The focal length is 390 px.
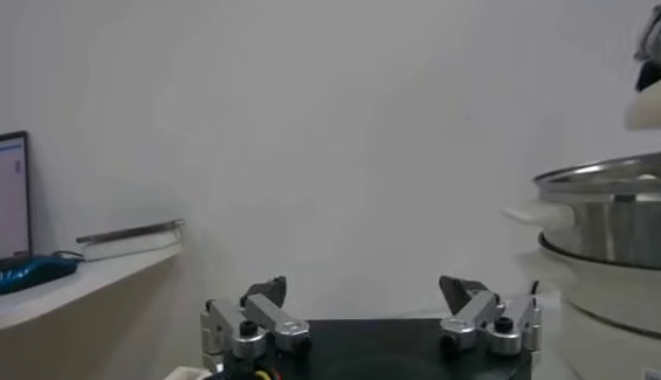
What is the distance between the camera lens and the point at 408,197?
667 millimetres

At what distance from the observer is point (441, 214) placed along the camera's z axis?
667 mm

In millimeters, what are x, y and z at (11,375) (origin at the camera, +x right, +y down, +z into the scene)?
(-584, 340, 713)

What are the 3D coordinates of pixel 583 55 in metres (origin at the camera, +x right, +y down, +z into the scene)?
(0.430, -0.228, 0.642)

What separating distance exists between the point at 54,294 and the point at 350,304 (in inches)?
17.28

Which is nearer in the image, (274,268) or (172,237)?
(172,237)

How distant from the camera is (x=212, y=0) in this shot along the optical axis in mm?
662

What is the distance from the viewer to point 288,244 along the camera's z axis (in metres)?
0.681

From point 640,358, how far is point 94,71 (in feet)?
2.752

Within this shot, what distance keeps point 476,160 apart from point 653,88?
28.5cm

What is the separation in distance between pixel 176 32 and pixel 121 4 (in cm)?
10.6

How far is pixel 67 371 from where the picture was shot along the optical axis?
709 mm

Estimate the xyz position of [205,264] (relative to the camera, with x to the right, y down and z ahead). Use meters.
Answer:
(-0.222, 0.133, 0.689)

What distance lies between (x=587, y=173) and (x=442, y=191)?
0.226 meters

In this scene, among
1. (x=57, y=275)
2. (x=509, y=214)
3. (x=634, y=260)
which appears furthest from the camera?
(x=57, y=275)

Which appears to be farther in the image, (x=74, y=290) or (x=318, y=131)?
(x=318, y=131)

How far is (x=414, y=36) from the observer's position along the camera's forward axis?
65.1cm

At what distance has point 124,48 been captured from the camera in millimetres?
673

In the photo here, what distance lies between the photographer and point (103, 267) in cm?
53.2

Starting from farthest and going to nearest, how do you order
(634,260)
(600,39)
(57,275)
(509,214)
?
(600,39) > (57,275) > (509,214) > (634,260)

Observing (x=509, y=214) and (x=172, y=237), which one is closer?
(x=509, y=214)

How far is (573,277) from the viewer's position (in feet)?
1.192

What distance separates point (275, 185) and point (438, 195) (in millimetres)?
283
